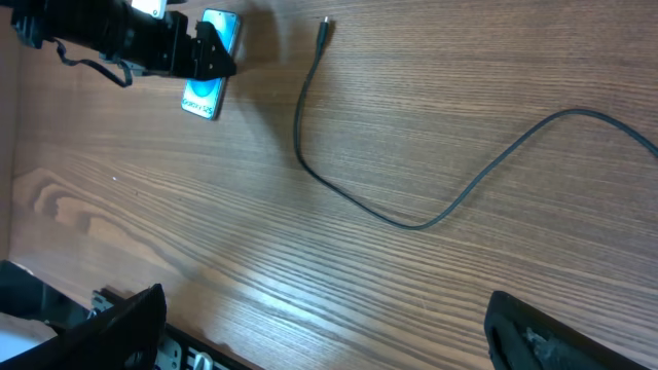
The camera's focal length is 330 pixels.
> Find the distance between the spot at pixel (327, 72) and the camera.
A) 38.2cm B) 55.0cm
A
> depth check: the spot at pixel (575, 46) vs the spot at pixel (284, 169), which is farther
A) the spot at pixel (284, 169) B) the spot at pixel (575, 46)
A
> Camera distance of the spot at pixel (432, 207)?
A) 32.9cm B) 69.1cm
A
> Could you estimate how much farther the spot at pixel (174, 260) is from the camera than the spot at pixel (557, 291)?
A) 22.3cm B) 36.4cm C) 59.5cm
A
> Guess how far the spot at pixel (124, 189) is from the lens.
A) 25.0cm B) 16.7cm C) 56.2cm D) 37.5cm
C
> Estimate, in the real 3D scene, the distance from the spot at pixel (124, 189) to the spot at pixel (557, 291).
A) 61.3cm B) 29.4cm C) 14.1cm
A
